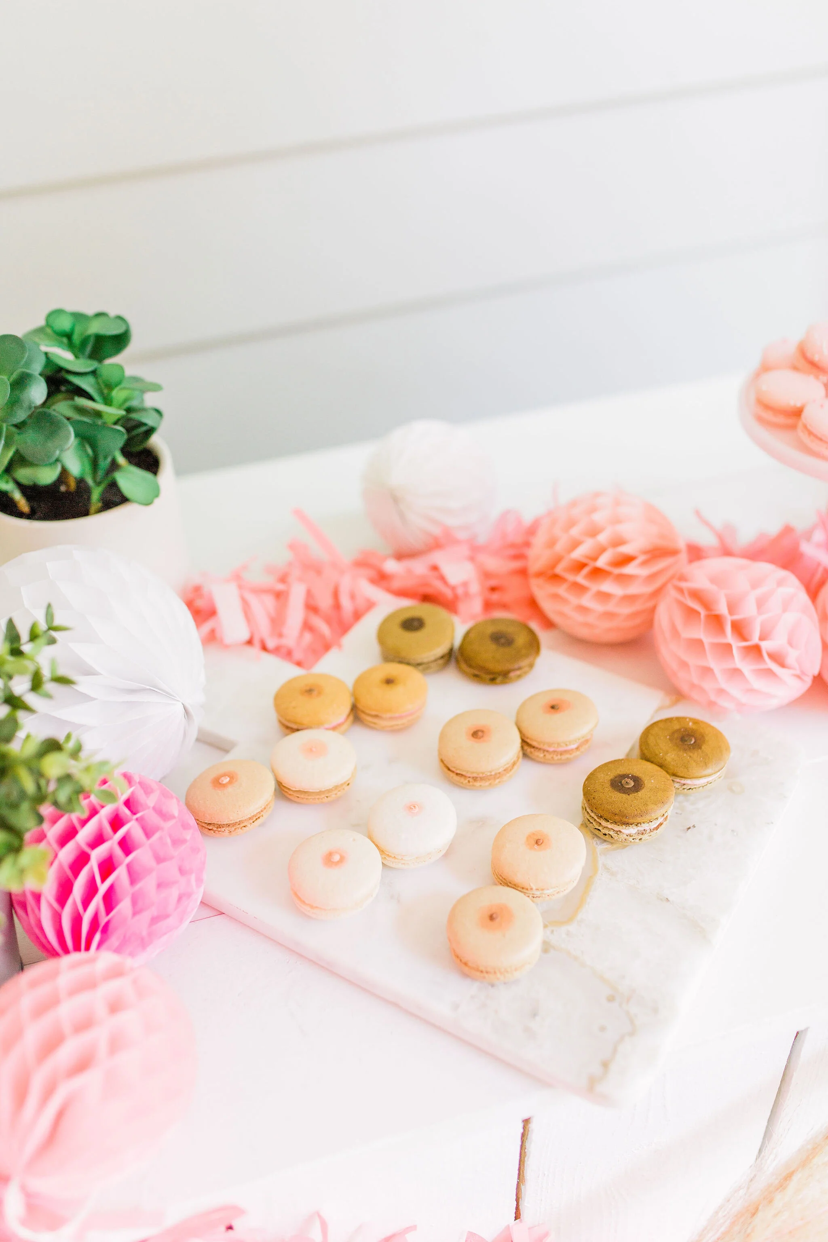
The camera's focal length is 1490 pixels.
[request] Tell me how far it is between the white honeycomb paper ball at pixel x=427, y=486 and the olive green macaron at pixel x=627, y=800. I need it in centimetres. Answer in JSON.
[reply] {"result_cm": 26.9}
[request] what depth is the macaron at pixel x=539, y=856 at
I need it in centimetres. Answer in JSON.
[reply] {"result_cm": 68.8}
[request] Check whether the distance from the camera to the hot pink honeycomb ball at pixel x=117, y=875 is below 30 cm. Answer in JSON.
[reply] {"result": false}
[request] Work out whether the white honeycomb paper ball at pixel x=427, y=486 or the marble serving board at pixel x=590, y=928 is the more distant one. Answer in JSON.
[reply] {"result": "white honeycomb paper ball"}
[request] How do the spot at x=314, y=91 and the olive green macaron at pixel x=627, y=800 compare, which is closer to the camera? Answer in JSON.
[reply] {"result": "olive green macaron at pixel x=627, y=800"}
